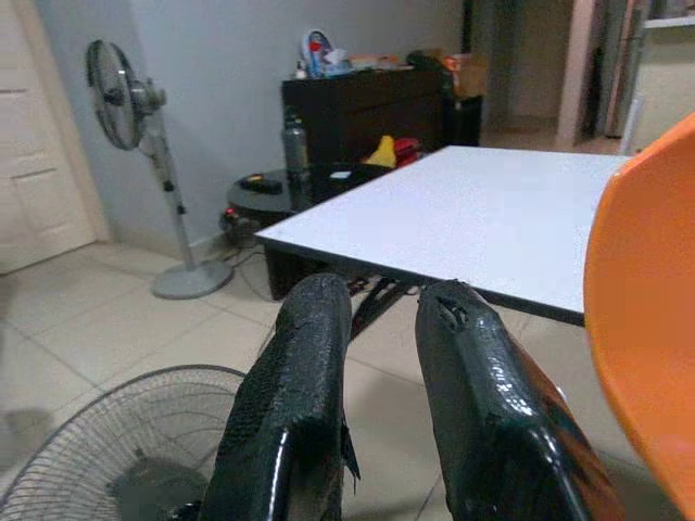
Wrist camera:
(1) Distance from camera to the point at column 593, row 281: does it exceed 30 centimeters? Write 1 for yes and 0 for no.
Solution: 0
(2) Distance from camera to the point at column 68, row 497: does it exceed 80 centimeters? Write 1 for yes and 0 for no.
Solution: 0
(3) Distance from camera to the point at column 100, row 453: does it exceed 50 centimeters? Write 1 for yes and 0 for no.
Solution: 1
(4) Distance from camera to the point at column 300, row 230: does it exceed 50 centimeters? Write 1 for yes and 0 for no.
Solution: 1
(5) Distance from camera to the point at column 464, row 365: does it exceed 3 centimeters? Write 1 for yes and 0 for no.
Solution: 1
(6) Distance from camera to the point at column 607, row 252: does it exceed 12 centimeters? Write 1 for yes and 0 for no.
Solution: 1
